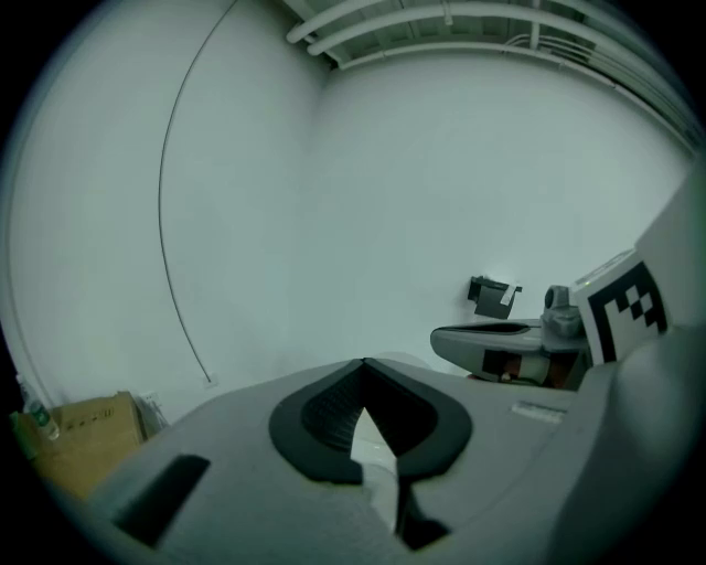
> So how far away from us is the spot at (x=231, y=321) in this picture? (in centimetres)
75.2
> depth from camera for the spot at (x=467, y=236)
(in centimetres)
60.1
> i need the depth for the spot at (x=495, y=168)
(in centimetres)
50.2
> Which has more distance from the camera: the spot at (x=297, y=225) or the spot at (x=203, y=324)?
spot at (x=297, y=225)
